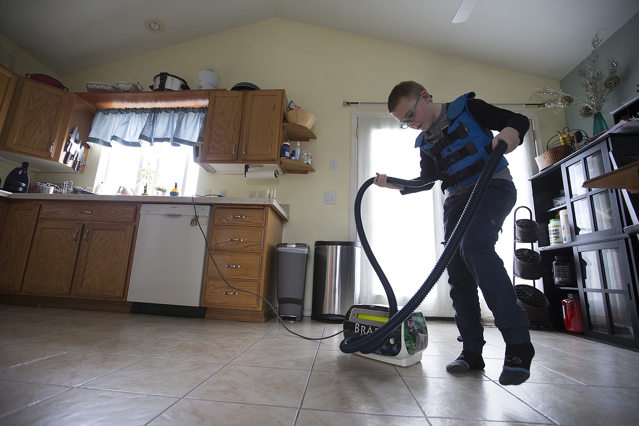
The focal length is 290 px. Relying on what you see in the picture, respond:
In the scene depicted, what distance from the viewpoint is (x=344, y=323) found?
138 centimetres

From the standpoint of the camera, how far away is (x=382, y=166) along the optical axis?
2924 mm

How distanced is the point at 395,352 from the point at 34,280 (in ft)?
9.33

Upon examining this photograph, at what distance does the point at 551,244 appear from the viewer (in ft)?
7.74

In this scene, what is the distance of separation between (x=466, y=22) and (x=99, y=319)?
3718 mm

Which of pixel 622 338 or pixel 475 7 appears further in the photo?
pixel 475 7

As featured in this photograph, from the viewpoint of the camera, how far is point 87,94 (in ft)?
9.83

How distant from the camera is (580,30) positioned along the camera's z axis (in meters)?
2.44

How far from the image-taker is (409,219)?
2793mm

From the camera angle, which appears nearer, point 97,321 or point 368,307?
point 368,307

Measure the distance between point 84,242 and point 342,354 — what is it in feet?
7.58

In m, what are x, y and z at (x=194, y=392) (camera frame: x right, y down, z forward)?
(-0.33, 0.47, 0.78)

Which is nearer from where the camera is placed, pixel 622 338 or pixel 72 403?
pixel 72 403

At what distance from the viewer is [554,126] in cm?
291

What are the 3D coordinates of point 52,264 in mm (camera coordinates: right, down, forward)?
(-2150, 411, 2373)

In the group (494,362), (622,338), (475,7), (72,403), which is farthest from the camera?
(475,7)

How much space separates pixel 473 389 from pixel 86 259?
2758 mm

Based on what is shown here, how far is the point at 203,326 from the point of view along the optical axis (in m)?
1.84

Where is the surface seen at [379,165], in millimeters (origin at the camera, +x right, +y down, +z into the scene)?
(600, -475, 2928)

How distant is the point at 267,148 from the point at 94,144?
2.06 meters

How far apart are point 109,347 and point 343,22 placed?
10.9 ft

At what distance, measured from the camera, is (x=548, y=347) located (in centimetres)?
161

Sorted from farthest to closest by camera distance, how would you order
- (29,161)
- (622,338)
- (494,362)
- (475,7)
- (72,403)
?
(29,161) > (475,7) > (622,338) > (494,362) > (72,403)
